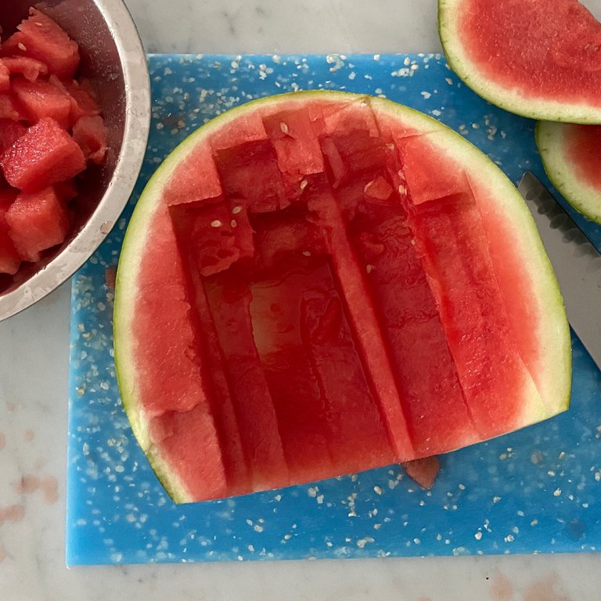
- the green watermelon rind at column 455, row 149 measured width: 21.1 cm
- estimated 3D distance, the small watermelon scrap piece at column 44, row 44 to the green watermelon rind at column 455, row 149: 21.5 cm
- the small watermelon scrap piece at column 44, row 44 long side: 3.7 cm
